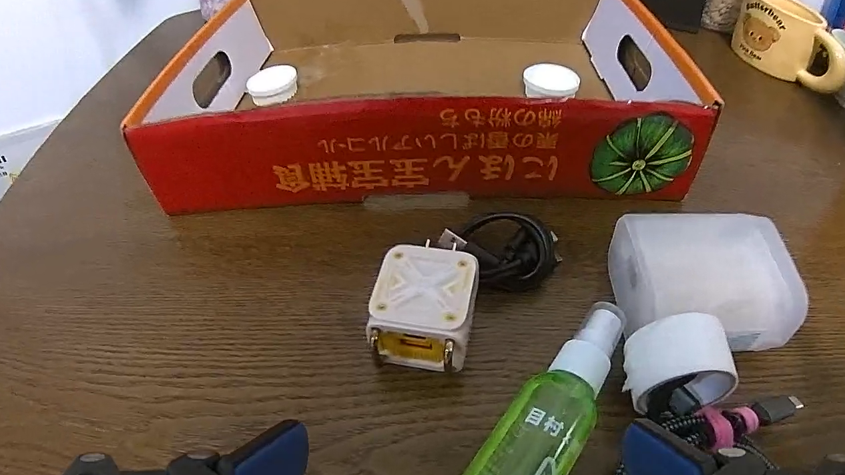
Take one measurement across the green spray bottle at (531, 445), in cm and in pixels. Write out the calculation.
True span ~ 3.1 cm
Endpoints: (498, 422), (569, 471)
Span in pixels = sqrt((569 - 498)**2 + (471 - 422)**2) = 86 px
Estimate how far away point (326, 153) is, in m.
0.24
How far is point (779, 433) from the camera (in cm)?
19.4
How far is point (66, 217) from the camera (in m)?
0.28
